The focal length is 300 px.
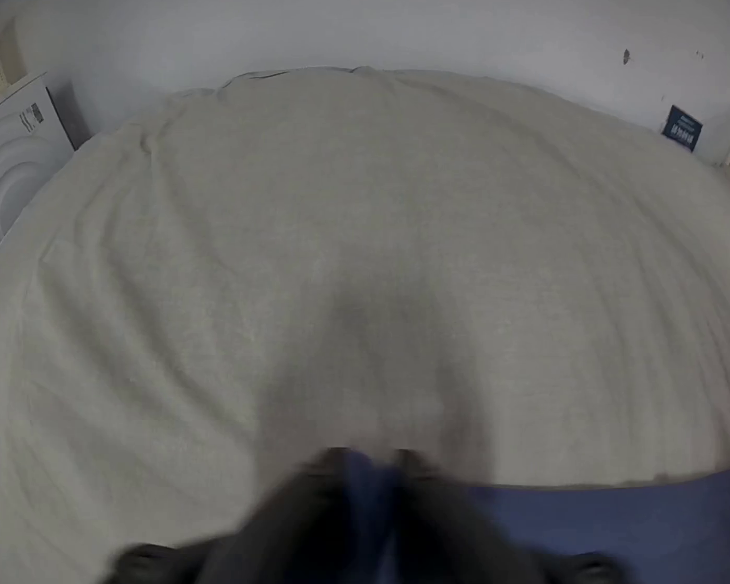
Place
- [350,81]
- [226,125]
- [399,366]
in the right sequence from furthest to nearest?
[350,81] > [226,125] > [399,366]

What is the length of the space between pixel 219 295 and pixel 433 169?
0.18 metres

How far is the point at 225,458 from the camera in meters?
0.10

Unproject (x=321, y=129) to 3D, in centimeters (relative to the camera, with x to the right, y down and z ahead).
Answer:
(-4.6, -17.4, 28.7)

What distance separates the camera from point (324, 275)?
158mm

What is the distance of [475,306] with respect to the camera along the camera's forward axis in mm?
144

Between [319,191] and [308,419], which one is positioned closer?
[308,419]

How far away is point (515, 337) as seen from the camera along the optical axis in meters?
0.13

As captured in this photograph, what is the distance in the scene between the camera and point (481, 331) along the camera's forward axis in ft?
0.44

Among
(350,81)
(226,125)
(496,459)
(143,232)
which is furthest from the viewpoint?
(350,81)

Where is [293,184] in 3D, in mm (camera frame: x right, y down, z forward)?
(-55, -84, 217)

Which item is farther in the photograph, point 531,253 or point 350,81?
point 350,81

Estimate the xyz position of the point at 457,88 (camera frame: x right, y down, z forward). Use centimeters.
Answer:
(15.0, -34.8, 41.4)

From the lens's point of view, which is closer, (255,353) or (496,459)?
(496,459)

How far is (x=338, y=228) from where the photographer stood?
0.18 metres

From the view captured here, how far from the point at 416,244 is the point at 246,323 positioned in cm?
10.4

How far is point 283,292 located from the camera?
0.15m

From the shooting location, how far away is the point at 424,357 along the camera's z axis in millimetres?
128

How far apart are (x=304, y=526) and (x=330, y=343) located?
84mm

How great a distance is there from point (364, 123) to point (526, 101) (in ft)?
1.09

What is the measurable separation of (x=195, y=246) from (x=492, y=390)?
7.71 inches

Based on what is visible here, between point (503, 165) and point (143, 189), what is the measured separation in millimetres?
353

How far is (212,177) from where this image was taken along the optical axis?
0.24 metres
